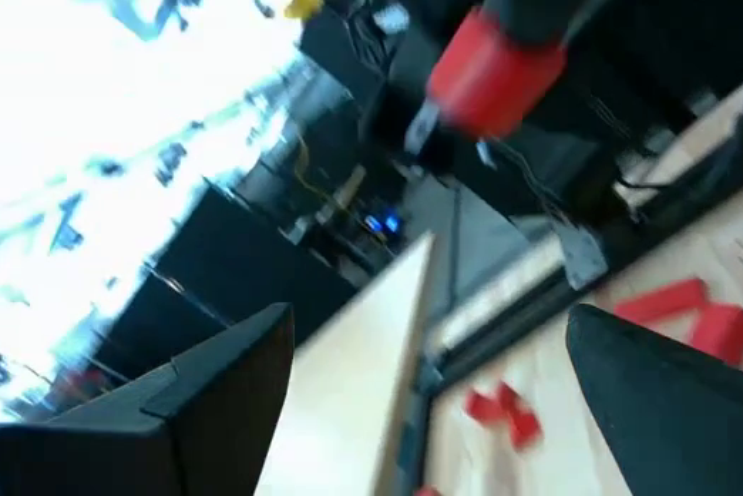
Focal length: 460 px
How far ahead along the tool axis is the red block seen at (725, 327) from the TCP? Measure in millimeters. 232 mm
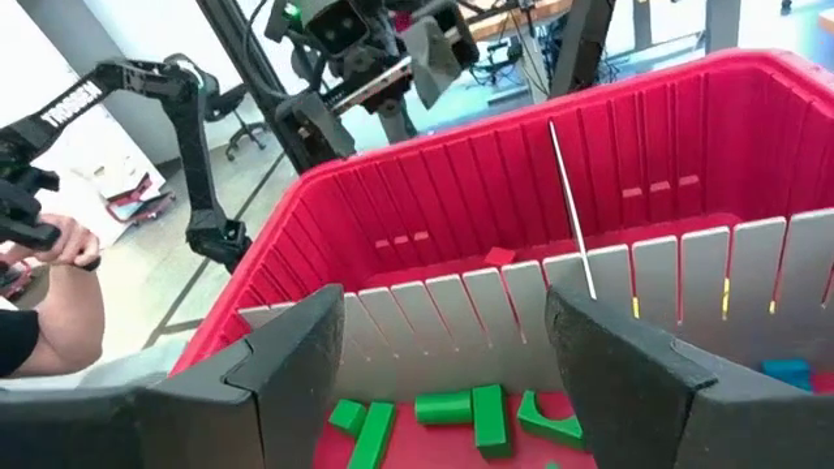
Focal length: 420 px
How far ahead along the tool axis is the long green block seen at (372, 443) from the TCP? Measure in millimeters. 229 mm
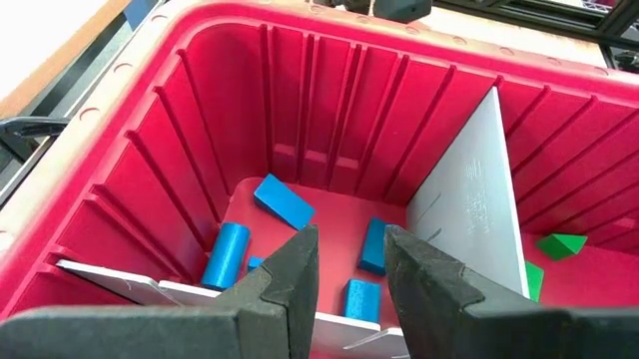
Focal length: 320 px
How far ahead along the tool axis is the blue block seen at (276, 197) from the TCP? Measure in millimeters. 225 mm
